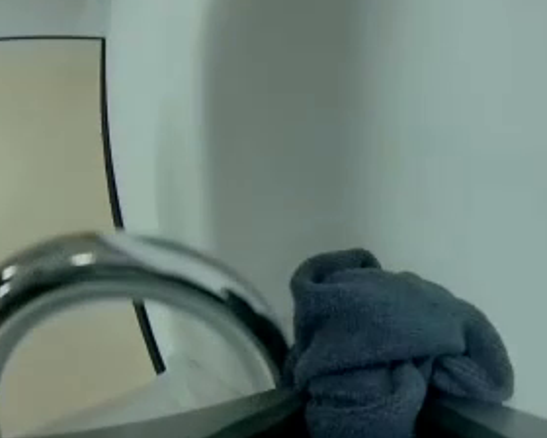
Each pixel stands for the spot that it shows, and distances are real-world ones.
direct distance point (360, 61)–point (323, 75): 3.1 cm.
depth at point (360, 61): 16.0 cm.
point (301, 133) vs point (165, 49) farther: Point (165, 49).
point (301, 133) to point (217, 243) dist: 18.7 cm.
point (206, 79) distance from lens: 33.7 cm.
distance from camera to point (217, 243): 35.2 cm.
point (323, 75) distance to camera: 18.6 cm.
